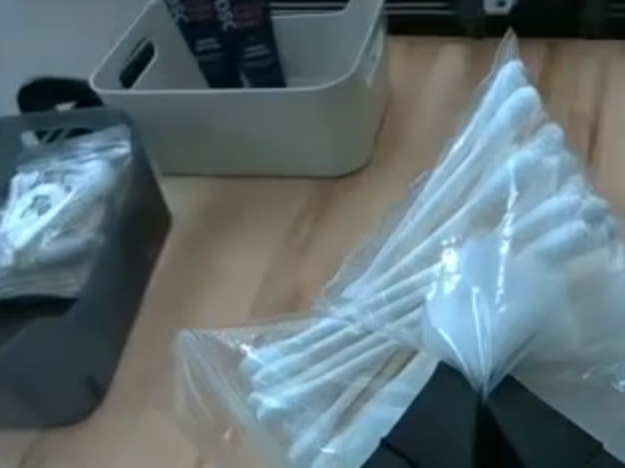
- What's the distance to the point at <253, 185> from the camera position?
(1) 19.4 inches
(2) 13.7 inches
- (1) 19.4 inches
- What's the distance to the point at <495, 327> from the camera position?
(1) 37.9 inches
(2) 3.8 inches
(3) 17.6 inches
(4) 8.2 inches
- (2) 3.8 inches
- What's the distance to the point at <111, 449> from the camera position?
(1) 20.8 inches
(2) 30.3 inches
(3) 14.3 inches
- (3) 14.3 inches
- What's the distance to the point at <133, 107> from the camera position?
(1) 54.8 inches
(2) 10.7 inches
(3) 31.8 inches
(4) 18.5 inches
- (4) 18.5 inches
